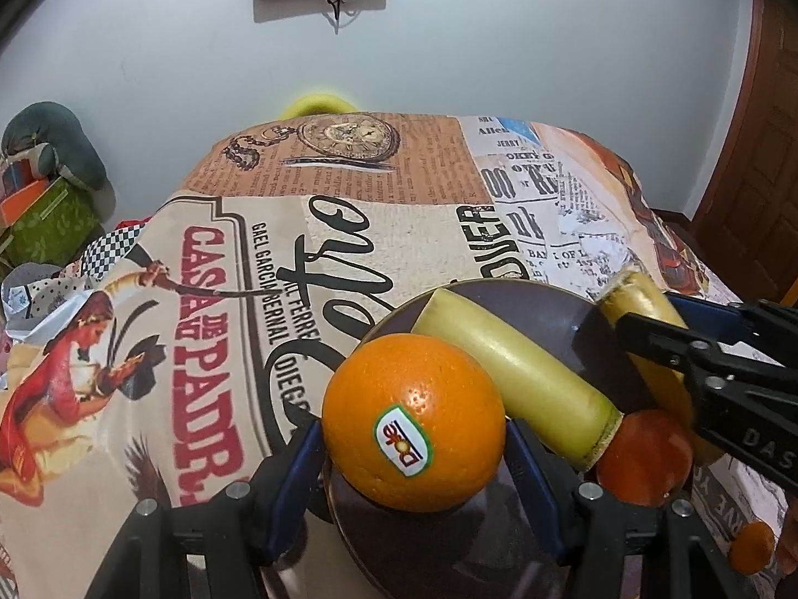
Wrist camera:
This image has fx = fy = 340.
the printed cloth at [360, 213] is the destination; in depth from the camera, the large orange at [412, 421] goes farther
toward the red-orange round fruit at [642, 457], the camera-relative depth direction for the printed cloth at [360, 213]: closer
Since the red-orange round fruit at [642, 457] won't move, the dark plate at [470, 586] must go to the right in the image to meet it.
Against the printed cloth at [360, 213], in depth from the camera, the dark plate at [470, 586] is closer.
